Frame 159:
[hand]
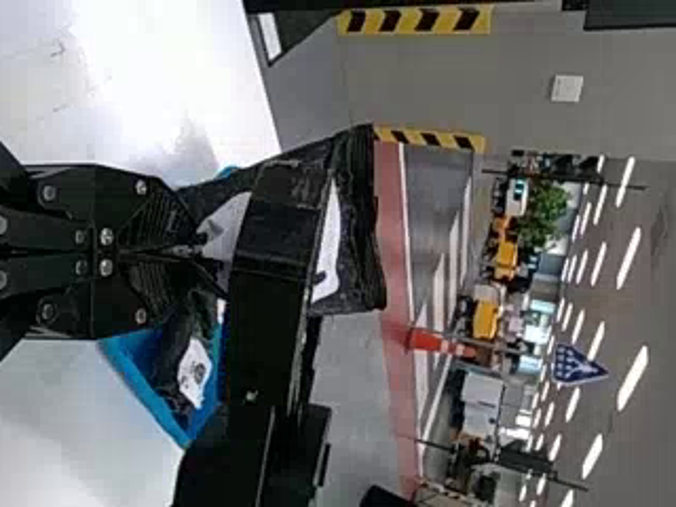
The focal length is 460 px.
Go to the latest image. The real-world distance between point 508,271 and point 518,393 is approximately 2.02 m.
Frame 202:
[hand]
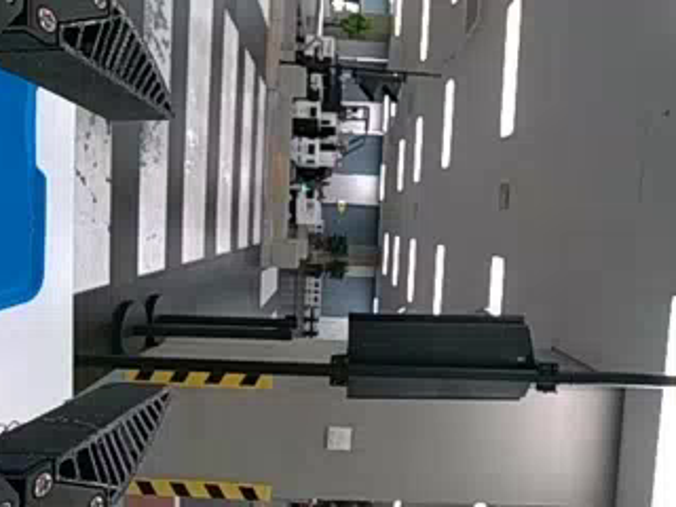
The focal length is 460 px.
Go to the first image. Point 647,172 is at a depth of 5.83 m.
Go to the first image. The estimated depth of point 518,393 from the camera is 7.20 m.
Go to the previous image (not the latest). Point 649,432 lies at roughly 4.96 m from the camera.
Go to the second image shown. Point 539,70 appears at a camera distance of 3.78 m.
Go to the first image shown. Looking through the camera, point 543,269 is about 7.68 m away.
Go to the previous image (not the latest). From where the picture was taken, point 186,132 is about 0.53 m away.
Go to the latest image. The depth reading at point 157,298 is 2.81 m.
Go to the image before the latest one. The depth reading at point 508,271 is 7.83 m.
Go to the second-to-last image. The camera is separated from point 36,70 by 0.37 m.
